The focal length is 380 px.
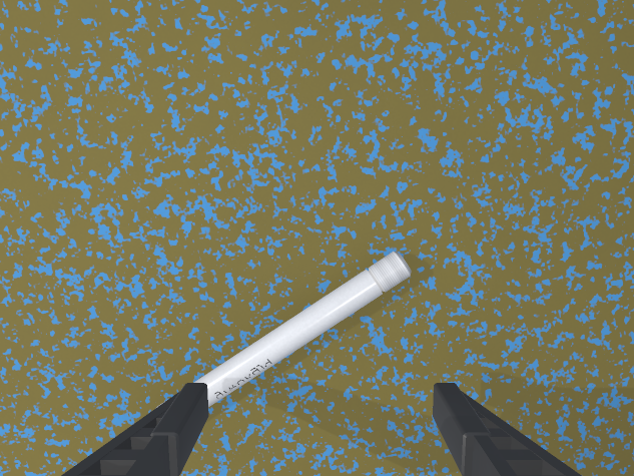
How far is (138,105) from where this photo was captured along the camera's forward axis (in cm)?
11.7

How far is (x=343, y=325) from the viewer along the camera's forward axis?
0.413 ft

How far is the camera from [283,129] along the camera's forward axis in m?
0.118

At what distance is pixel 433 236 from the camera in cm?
12.3

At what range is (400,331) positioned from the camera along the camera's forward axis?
0.415ft

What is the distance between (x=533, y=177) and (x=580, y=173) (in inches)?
0.60

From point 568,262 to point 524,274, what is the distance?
1.5cm

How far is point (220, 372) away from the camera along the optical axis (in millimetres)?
119

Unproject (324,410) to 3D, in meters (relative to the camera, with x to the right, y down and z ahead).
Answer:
(0.002, 0.059, 0.130)

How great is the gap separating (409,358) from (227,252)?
7.0 centimetres

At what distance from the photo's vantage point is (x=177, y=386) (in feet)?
0.420

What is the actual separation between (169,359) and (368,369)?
67 mm

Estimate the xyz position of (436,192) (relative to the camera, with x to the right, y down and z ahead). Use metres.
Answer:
(0.038, -0.014, 0.121)

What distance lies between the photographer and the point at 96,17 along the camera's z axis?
0.374ft
